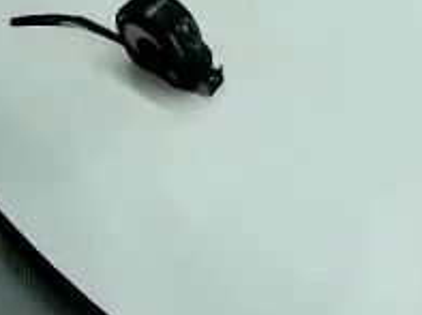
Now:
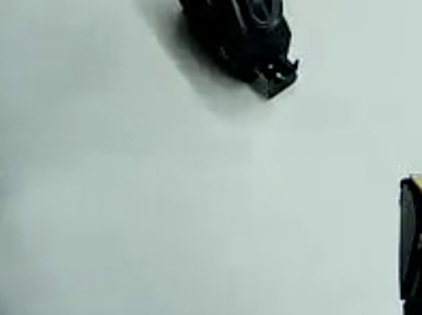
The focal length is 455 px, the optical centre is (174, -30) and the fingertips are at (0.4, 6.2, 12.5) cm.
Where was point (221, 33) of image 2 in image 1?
[168, 62]
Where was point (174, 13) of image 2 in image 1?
[125, 62]
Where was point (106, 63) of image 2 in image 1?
[90, 107]
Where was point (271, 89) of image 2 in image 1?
[209, 89]
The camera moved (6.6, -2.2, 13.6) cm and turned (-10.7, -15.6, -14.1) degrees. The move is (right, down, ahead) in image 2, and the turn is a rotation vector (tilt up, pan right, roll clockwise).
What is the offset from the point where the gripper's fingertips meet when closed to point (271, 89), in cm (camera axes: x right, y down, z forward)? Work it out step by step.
Same point in image 1: (209, 89)
Lens distortion: small
Without the rotation = (209, 89) rotated by (10.7, 15.6, 14.1) degrees = (314, 26)
Parallax in y = 26 − 89 = -63 px
Pixels from centre = 26 − (-30) = 56 px
Depth = (focal length × move down − pixels from centre × move ahead) ÷ parallax = (455 × (-2.2) − 56 × 13.6) ÷ (-63) = (-1001 − 761.6) ÷ (-63) = -1762.6 ÷ (-63) = 28.0 cm
Right of the camera ≈ 6.2 cm
Down from the camera ≈ 7.6 cm
From the fingertips = (right, down, depth) − fingertips = (6.2, 7.6, 28.0) − (0.4, 6.2, 12.5) = (5.8, 1.4, 15.5) cm
Is that point where the fingertips would close? no
